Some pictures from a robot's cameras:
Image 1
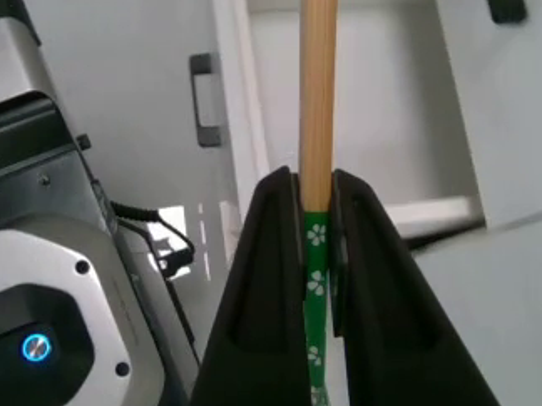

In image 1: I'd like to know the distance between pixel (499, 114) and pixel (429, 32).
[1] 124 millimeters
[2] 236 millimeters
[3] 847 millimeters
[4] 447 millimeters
[2]
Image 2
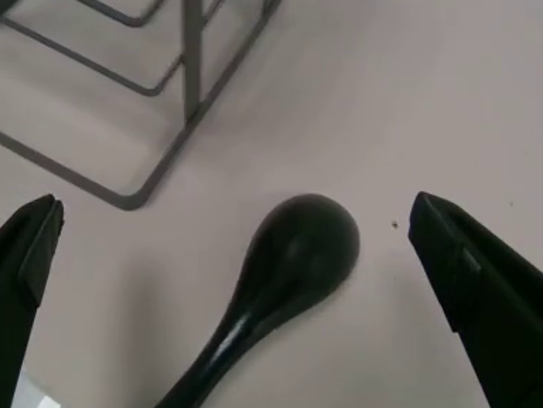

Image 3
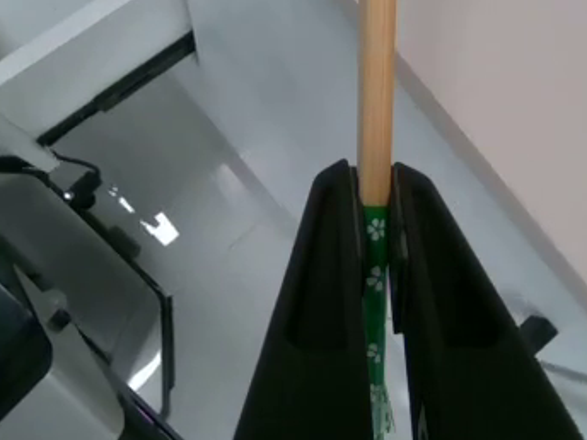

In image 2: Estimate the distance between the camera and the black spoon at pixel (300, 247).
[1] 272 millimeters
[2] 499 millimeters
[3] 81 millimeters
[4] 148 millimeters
[4]
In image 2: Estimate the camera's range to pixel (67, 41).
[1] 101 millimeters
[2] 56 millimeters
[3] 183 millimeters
[3]
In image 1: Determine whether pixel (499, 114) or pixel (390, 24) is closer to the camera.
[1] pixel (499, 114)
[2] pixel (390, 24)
[1]
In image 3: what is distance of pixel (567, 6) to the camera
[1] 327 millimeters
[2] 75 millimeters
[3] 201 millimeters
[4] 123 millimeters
[3]
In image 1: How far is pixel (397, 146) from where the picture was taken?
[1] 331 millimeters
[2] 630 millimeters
[2]
